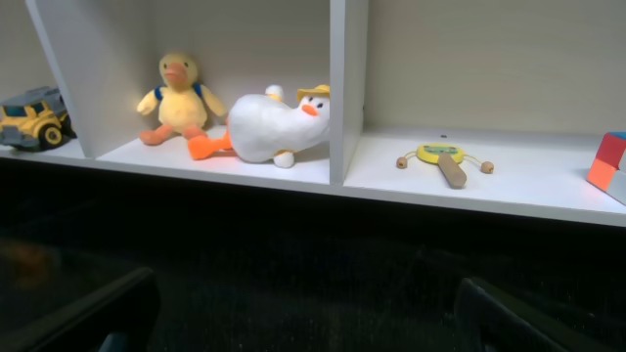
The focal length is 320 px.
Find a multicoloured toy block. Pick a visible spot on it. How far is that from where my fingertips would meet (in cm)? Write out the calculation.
Where the fingertips would meet: pixel (314, 274), depth ≈ 9.8 cm
Multicoloured toy block: pixel (607, 174), depth ≈ 25.6 cm
Ahead = object depth − fingertip depth = 25.6 − 9.8 = 15.8 cm
Right of the fingertips ≈ 23.8 cm
Down from the fingertips ≈ -3.3 cm
Distance = √(ahead² + right² + down²) = √(15.8² + 23.8² + (-3.3)²) = 28.8 cm
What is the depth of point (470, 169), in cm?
29.8
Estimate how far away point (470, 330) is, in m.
0.087
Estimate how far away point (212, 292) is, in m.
0.292
